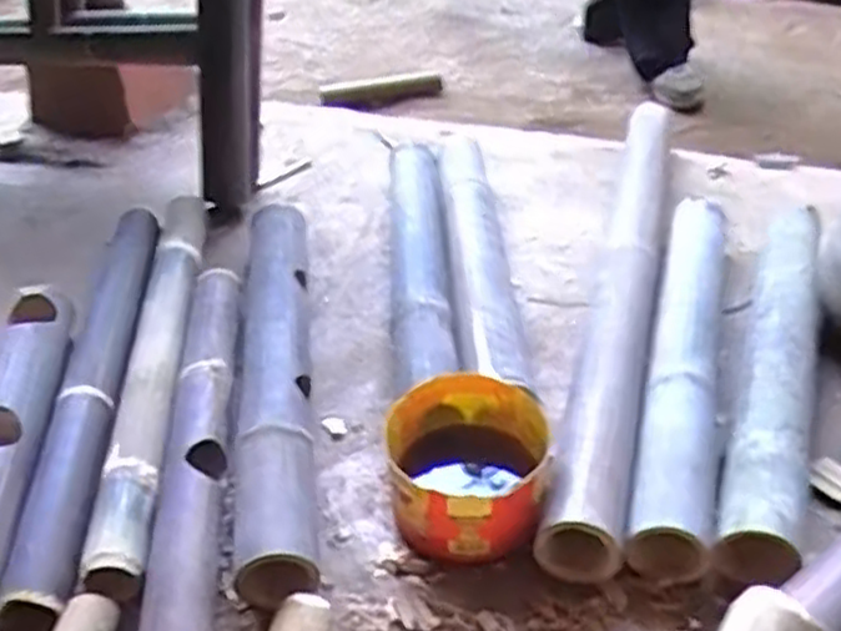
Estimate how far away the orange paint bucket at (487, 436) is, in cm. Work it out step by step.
Opposite edges: (466, 371), (466, 563)
Physical span ≈ 18.2 cm
Span in pixels = 563 − 371 = 192 px
Focal length ≈ 880 px
Depth = focal length × physical span ÷ span in pixels = 880 × 18.2 ÷ 192 = 83.4 cm
